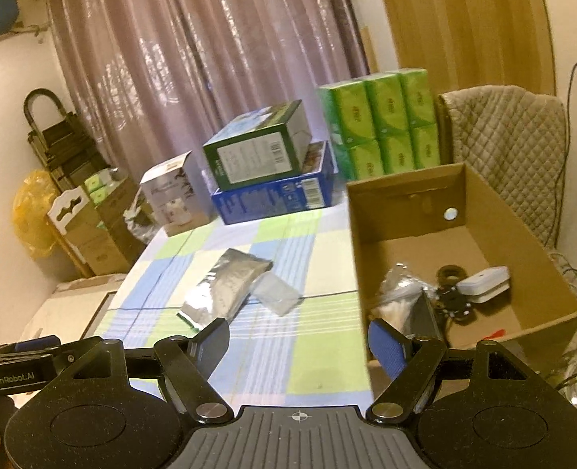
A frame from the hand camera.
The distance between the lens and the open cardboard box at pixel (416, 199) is 47.6 cm.
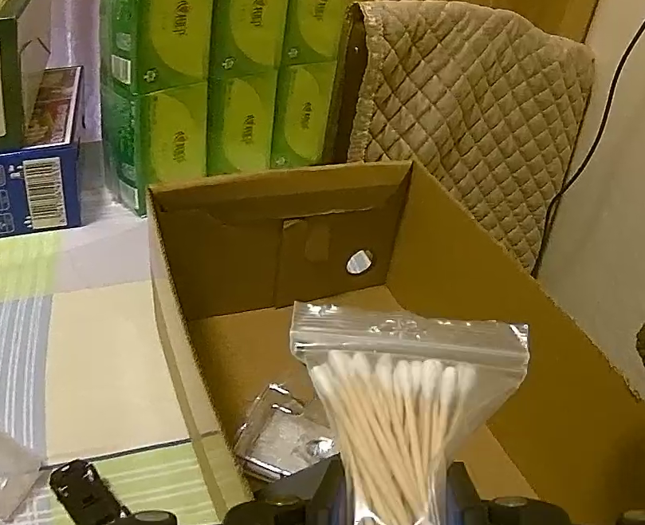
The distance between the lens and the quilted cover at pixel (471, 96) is 78.5 cm.
